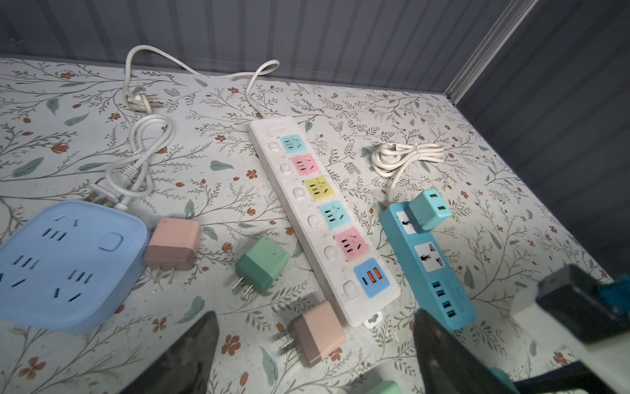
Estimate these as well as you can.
Question: If the blue power strip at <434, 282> were turned to face away from the green plug at <261, 264>, which way would it face in the image, left or right?
Answer: right

Question: Splitting the photo into two halves along a vertical line through the gripper, is the green plug at <261, 264> found in the right or left part?
Answer: left

Question: If the gripper and the blue power strip were listed in the camera's left-to-right order, would the blue power strip come last?
Answer: yes

